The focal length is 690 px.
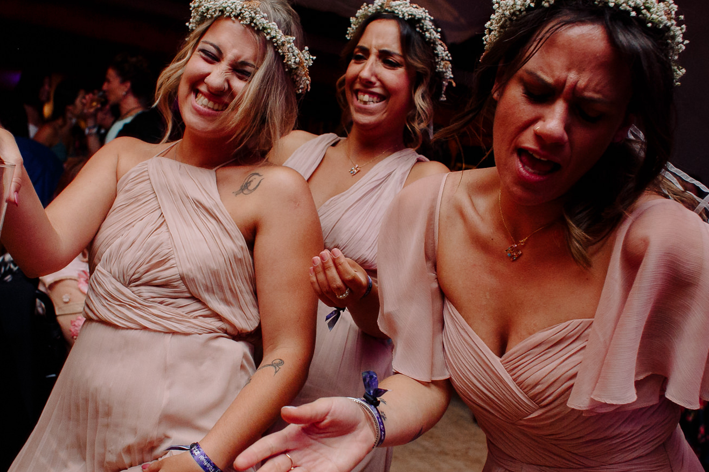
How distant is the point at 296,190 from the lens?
1699 mm

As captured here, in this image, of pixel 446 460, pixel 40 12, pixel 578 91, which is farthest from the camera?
pixel 40 12

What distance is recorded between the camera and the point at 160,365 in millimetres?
1543

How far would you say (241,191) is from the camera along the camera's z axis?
169cm

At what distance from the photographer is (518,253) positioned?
1.40 metres

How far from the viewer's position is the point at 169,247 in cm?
158

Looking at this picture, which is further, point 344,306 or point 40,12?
point 40,12

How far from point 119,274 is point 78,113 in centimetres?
456

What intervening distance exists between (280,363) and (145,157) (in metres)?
0.70

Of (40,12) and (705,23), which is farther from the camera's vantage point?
(40,12)

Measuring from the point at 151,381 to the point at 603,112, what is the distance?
108cm

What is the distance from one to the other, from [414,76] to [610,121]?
1199 mm

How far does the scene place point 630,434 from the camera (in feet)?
4.23

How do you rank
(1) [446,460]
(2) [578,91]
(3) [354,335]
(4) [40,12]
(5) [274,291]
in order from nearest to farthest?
(2) [578,91] → (5) [274,291] → (3) [354,335] → (1) [446,460] → (4) [40,12]

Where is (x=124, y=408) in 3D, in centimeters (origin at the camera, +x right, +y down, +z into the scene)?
(-52, 39, 152)

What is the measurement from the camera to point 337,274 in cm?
163

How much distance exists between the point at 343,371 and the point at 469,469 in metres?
2.77

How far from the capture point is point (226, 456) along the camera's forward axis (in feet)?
4.72

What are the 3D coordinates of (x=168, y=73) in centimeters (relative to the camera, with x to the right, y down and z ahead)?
(-51, -44, 188)

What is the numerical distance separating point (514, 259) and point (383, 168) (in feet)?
2.99

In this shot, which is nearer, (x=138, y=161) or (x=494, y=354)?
(x=494, y=354)

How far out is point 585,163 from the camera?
125cm

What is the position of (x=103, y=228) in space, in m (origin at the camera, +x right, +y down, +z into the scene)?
(-0.63, -0.02, 1.69)
